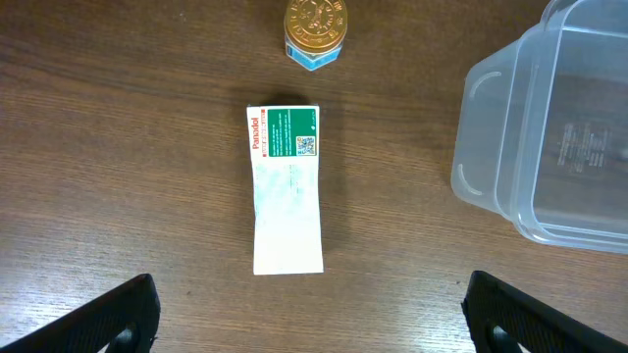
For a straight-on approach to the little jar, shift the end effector 0.0 cm to the right and 6.8 cm up.
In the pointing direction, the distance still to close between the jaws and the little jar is 14.9 cm.
